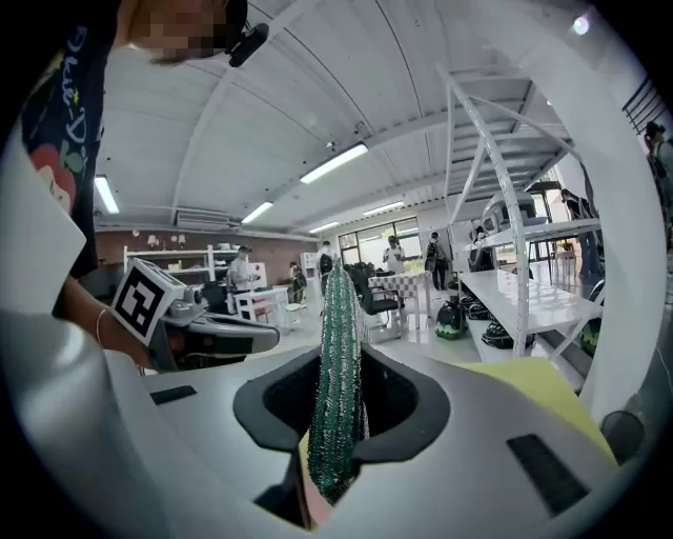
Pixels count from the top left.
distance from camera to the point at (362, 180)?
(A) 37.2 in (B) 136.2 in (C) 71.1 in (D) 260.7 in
B
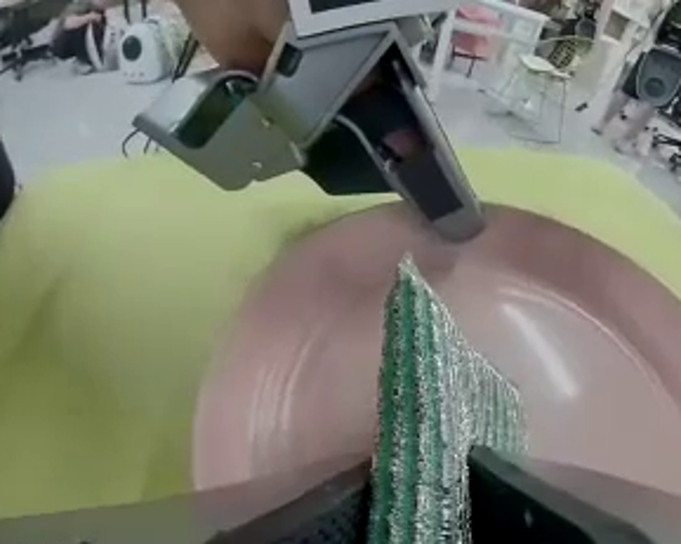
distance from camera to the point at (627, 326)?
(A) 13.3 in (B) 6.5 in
B
